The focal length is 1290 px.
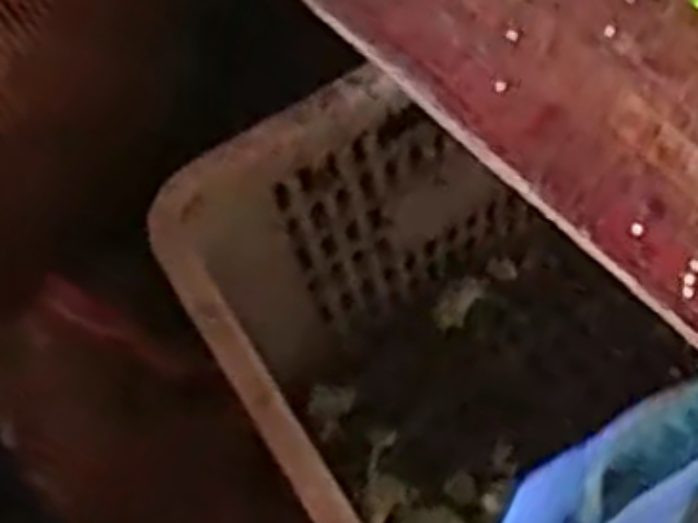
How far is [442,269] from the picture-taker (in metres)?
0.880

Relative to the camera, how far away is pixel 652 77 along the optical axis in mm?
578

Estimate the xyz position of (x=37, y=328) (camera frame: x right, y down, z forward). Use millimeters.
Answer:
(-152, 33, 693)

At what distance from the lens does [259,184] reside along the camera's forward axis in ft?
2.238

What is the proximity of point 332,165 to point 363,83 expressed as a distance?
6.0 centimetres

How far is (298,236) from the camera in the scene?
0.749m

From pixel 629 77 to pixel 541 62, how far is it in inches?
1.65

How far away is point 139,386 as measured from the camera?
71.7 centimetres

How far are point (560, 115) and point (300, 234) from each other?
215mm

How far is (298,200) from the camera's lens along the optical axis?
0.721m

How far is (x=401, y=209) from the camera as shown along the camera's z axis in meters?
0.788

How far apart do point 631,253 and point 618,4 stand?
13.1 centimetres

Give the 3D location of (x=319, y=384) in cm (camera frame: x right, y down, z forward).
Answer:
(-1.7, 8.1, 87.8)

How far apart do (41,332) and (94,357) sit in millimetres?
30

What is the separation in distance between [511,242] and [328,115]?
0.269 m

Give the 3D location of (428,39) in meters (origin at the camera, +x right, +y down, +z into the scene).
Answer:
(0.038, -0.104, 0.606)

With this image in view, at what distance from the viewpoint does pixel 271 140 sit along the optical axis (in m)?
0.665

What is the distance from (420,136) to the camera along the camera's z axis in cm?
73.8
